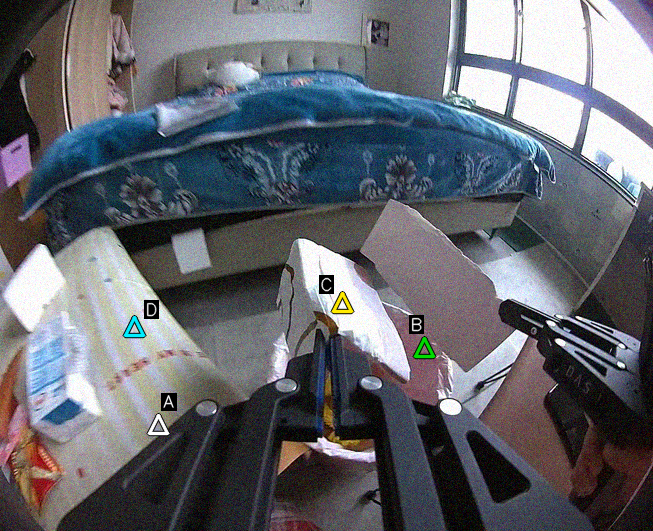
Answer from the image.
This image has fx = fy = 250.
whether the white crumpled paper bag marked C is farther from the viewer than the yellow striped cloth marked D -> nope
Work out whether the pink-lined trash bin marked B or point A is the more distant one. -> the pink-lined trash bin marked B
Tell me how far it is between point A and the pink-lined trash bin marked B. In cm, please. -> approximately 36.6 centimeters
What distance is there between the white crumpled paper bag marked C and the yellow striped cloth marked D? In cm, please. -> approximately 20.2 centimeters
